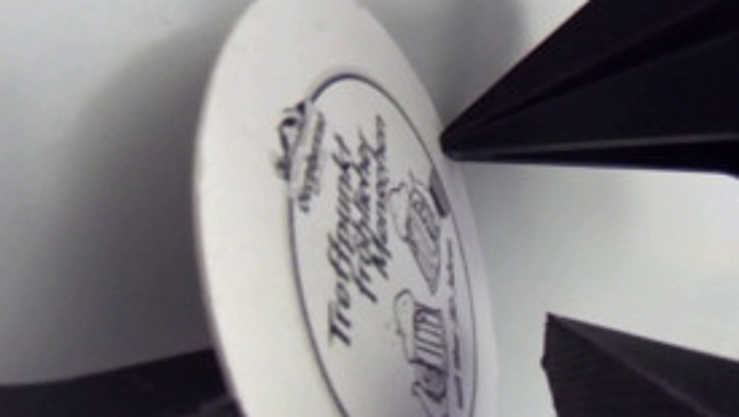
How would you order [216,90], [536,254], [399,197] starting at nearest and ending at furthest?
[216,90] < [399,197] < [536,254]

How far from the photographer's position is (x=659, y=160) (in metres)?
0.132

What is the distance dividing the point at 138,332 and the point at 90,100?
4.2 cm

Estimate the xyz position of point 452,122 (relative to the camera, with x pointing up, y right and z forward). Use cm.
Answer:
(1.9, 1.9, 13.7)

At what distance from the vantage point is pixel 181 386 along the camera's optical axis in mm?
82

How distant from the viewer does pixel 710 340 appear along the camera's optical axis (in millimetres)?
274

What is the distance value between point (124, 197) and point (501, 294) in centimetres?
10.5

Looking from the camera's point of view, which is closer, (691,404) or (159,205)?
(691,404)

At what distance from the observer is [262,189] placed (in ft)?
0.305

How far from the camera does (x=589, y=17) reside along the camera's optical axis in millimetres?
116

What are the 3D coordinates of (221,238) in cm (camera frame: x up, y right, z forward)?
(-0.4, -2.0, 8.2)

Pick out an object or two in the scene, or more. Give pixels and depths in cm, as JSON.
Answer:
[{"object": "coaster", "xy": [342, 270], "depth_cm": 8.9}]

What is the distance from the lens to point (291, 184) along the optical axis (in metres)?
0.096

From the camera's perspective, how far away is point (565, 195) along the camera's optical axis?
180 millimetres

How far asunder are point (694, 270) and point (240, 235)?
0.235 m

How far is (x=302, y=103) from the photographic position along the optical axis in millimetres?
104

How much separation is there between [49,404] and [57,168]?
43mm
